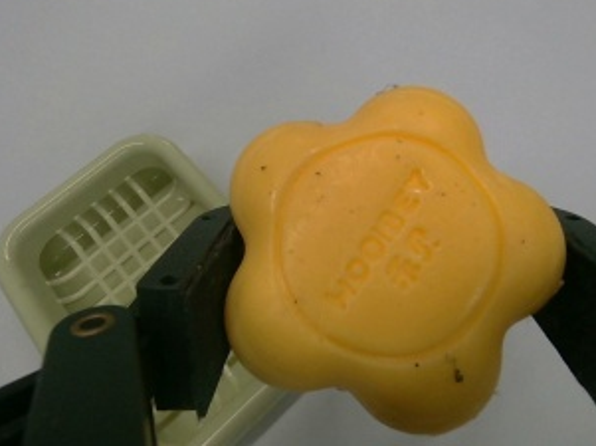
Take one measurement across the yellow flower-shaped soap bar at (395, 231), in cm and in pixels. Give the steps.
True size ≈ 5.2 cm
Edges: (341, 387), (443, 95)
Apparent size = √((443 − 341)² + (387 − 95)²) = 309 px
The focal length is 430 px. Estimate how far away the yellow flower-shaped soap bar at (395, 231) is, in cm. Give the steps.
Distance from the camera = focal length × true size ÷ apparent size = 430 × 5.2 ÷ 309 = 7.2 cm
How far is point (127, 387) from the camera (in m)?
0.05
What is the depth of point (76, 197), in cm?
17.8
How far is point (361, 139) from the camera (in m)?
0.07
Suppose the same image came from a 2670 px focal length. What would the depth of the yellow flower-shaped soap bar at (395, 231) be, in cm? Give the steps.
Distance from the camera = focal length × true size ÷ apparent size = 2670 × 5.2 ÷ 309 = 44.9 cm
